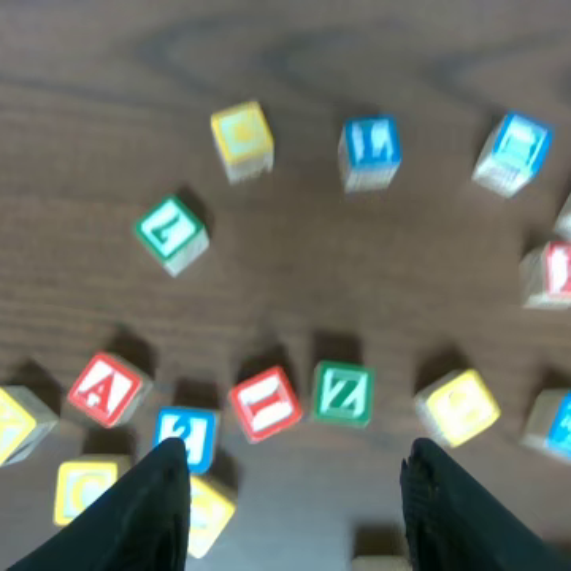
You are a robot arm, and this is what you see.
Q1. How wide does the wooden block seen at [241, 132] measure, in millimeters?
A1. about 32 mm

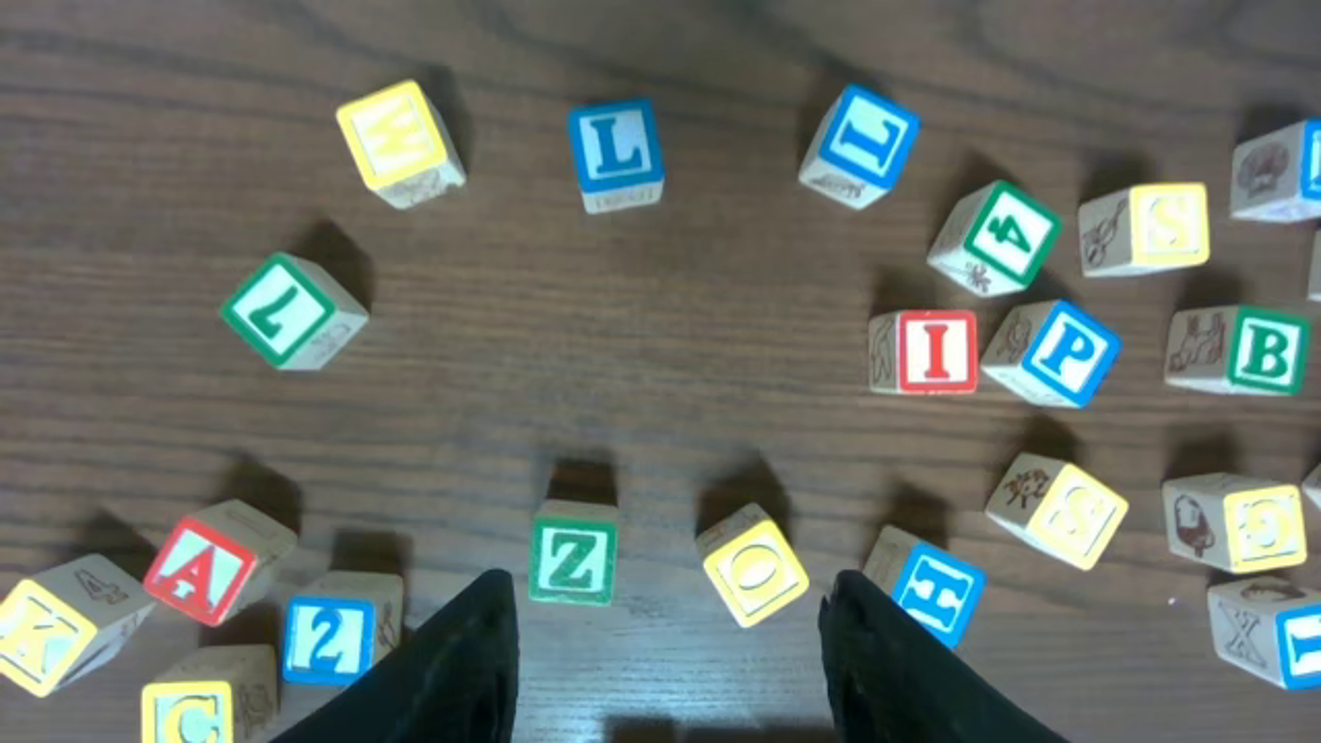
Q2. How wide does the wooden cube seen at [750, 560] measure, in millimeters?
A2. about 30 mm

